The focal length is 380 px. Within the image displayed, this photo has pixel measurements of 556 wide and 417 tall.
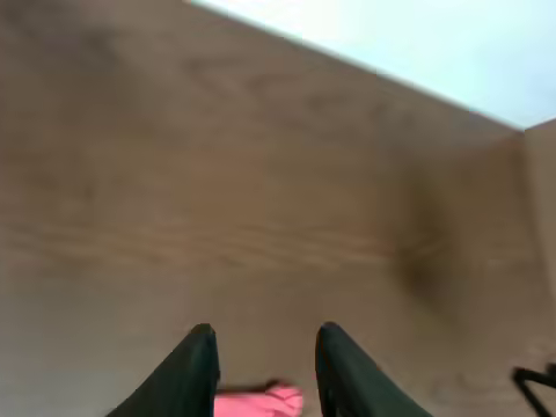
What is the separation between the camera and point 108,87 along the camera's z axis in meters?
0.409

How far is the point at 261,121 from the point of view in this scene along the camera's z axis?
516 mm

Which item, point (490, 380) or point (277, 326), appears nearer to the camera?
point (277, 326)

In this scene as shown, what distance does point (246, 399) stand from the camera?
429mm

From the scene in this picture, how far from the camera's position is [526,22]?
58.4 centimetres

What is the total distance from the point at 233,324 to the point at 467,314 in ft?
1.573

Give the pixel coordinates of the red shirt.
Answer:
(256,402)

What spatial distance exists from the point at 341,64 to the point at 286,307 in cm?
40.8

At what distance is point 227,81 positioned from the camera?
0.498 metres

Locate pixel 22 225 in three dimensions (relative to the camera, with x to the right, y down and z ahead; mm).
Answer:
(-237, 16, 341)

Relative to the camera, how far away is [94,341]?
1.166 ft

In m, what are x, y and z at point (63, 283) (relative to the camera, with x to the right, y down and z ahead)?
(-0.205, 0.071, 0.350)

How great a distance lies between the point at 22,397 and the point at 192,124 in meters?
0.325

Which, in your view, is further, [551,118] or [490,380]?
[551,118]

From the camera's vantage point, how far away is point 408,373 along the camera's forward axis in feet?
1.915

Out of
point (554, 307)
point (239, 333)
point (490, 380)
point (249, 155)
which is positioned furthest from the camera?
point (554, 307)

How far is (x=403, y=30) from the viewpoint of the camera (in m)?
0.588

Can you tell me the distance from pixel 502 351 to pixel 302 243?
513 millimetres
